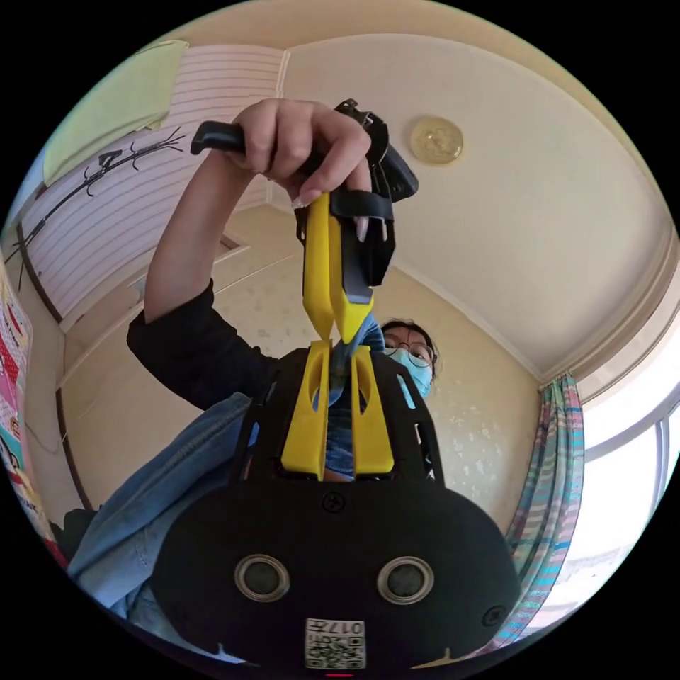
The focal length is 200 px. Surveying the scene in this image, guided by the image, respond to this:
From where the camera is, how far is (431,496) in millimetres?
46
